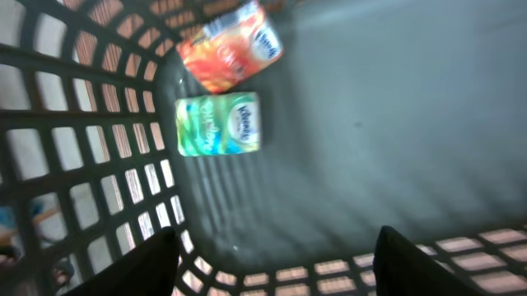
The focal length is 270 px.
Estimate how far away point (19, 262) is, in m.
0.120
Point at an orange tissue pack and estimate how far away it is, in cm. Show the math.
Location: (235, 46)
Edges: (190, 72), (271, 25)
Apparent span = sqrt((271 - 190)**2 + (72 - 25)**2) = 94 px
Physical span ~ 7.3 cm
Depth = focal length * physical span / apparent span = 270 * 7.3 / 94 = 21.0 cm
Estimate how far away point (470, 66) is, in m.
0.234
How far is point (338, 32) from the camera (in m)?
0.243
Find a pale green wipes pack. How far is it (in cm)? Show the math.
Location: (216, 118)
Edges: (177, 127), (259, 121)
Apparent span = sqrt((259 - 177)**2 + (127 - 121)**2) = 82 px
Physical span ~ 7.3 cm
Depth = focal length * physical span / apparent span = 270 * 7.3 / 82 = 24.0 cm
